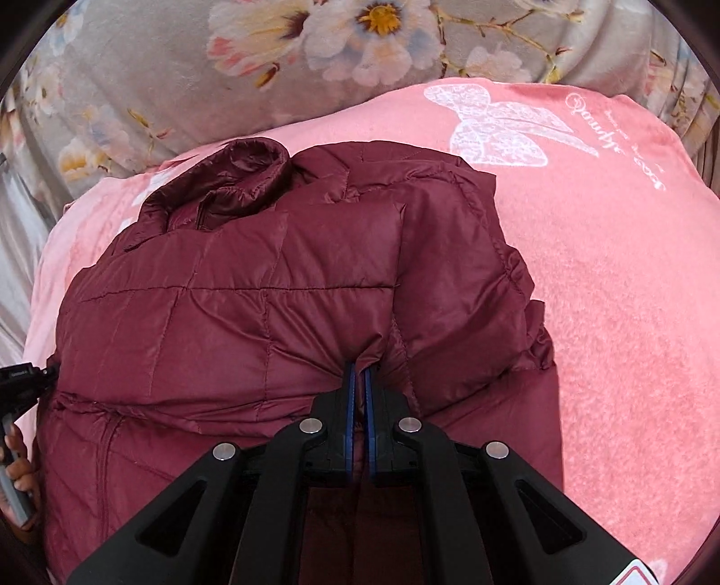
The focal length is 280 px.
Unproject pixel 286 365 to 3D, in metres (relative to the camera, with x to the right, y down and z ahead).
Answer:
(-0.032, 0.027, 0.111)

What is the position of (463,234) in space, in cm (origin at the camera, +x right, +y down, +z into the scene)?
(4.6, -3.1, 11.9)

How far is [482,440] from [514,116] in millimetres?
397

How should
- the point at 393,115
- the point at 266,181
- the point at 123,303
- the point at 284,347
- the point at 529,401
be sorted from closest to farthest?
the point at 529,401 → the point at 284,347 → the point at 123,303 → the point at 266,181 → the point at 393,115

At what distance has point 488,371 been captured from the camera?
0.308 ft

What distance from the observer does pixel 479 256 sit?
0.114 m

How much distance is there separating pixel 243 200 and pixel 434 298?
0.580ft

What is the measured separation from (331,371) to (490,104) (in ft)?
1.402

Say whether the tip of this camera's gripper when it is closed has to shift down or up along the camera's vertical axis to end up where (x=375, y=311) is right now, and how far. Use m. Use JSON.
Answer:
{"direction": "up", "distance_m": 0.033}

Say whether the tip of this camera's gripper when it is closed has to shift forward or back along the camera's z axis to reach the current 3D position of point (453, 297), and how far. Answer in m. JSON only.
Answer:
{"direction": "back", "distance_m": 0.019}

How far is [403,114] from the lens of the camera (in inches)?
12.25

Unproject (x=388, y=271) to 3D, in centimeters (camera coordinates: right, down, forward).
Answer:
(1.1, -1.3, 12.0)

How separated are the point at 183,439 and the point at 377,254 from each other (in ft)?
0.442

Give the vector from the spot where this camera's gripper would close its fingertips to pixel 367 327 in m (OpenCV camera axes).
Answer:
(0.001, -0.026, -0.018)

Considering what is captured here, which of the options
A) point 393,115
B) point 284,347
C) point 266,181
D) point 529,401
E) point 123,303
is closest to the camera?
point 529,401

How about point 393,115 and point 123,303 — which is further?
point 393,115

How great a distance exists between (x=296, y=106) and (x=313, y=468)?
518 millimetres

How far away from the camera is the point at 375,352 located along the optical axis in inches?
4.27

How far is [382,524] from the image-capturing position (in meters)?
0.078

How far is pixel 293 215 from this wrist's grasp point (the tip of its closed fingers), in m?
0.092

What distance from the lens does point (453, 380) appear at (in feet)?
0.314

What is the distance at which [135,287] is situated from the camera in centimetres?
14.5

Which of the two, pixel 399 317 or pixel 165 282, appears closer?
pixel 399 317

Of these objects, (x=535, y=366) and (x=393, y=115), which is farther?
(x=393, y=115)

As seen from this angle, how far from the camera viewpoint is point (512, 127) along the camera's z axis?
257mm

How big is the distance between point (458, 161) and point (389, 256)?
0.133 meters

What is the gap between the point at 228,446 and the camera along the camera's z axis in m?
0.064
